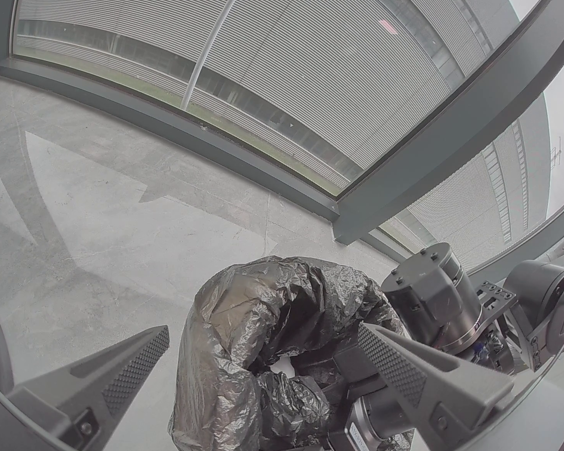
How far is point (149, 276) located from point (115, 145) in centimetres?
32.6

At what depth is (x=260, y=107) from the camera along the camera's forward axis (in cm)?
48.4

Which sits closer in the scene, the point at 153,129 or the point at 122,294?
the point at 122,294

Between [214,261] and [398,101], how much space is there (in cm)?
62.4

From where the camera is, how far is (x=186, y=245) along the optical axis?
34.6cm

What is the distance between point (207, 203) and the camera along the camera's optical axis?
0.43m

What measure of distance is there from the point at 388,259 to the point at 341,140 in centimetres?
57.6

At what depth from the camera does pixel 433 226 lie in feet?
2.88

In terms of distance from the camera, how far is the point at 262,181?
567 mm

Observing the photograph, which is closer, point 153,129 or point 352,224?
point 153,129

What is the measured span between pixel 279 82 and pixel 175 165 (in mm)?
331

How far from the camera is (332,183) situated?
0.68 meters

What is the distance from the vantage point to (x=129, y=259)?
0.874 feet

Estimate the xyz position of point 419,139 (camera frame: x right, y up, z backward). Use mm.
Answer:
(400, 245, -492)

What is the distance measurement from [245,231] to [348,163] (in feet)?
1.32

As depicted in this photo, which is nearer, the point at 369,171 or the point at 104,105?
the point at 104,105

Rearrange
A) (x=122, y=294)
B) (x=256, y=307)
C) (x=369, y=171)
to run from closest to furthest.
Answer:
(x=256, y=307) → (x=122, y=294) → (x=369, y=171)

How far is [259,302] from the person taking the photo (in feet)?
0.40

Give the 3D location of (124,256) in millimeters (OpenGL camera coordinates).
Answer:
(-256, -50, -263)

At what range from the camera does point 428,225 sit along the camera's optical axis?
2.848 ft

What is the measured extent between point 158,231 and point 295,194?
402 millimetres

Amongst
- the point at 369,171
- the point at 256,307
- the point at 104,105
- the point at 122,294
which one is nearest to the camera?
the point at 256,307

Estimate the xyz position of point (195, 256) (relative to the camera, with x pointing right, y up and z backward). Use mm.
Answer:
(-160, -58, -346)
